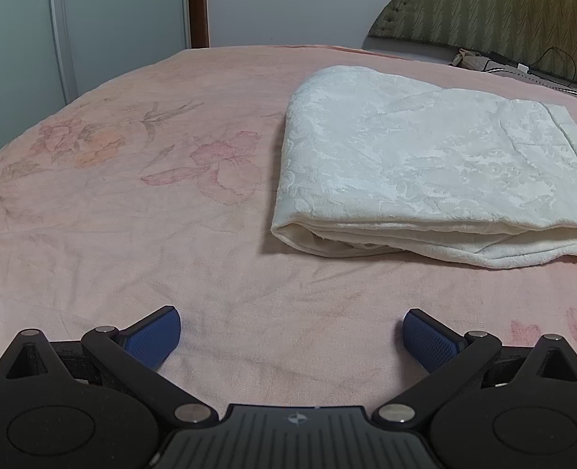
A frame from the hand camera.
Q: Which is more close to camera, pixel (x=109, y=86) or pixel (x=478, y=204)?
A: pixel (x=478, y=204)
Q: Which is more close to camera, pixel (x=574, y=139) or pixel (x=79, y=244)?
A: pixel (x=79, y=244)
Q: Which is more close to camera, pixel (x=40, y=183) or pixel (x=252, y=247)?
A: pixel (x=252, y=247)
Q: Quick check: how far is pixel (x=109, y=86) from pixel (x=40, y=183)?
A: 10.4in
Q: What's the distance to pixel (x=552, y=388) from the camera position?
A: 2.2in
